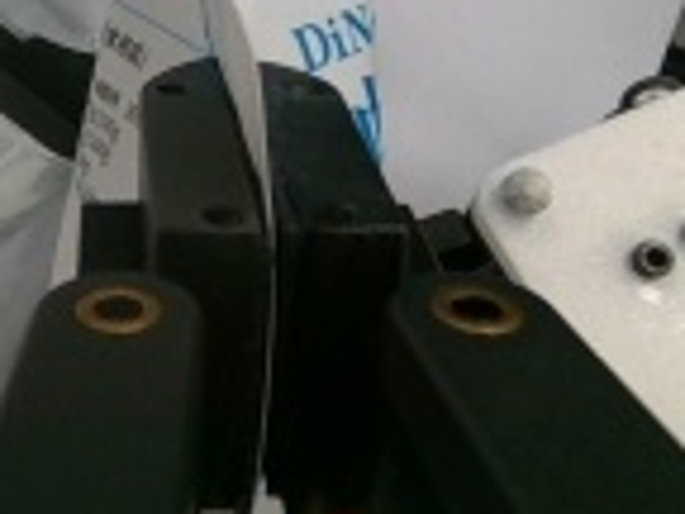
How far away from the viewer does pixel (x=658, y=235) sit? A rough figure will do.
13 cm or so.
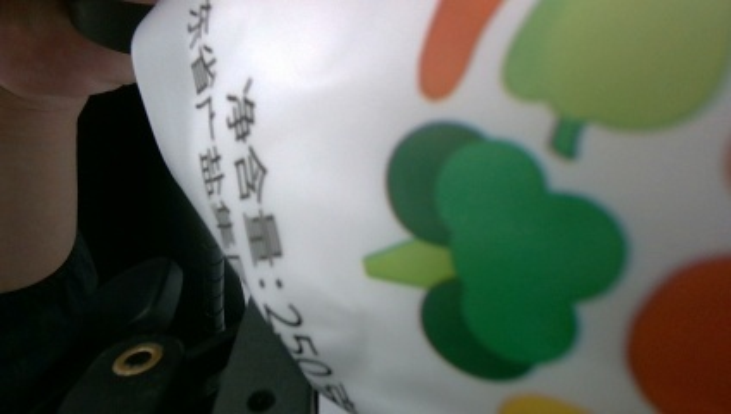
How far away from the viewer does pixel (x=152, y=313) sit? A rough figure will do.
25 cm or so.
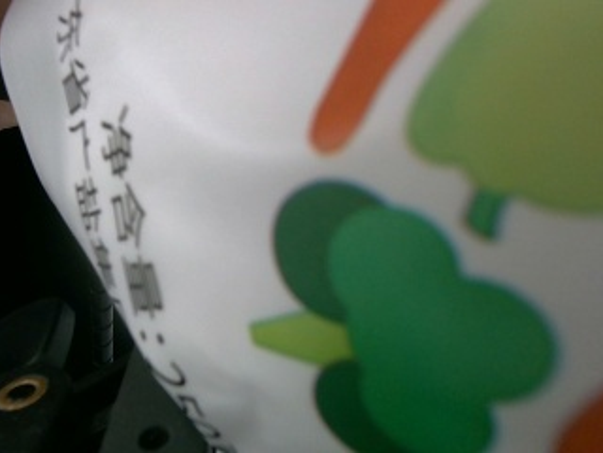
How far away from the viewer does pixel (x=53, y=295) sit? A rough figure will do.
29 cm or so.
